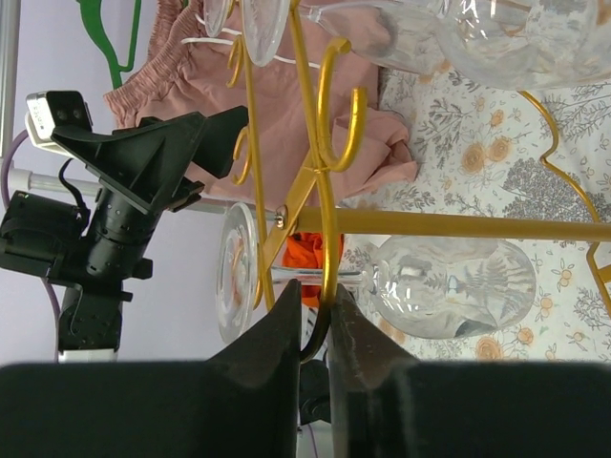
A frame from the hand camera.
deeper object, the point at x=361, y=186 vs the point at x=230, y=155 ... the point at x=361, y=186
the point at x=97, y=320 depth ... 41.3 centimeters
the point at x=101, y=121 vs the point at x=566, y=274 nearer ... the point at x=566, y=274
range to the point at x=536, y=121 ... 42.9 centimeters
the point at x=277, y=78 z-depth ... 63.2 centimeters
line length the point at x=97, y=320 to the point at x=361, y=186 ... 38.9 centimeters
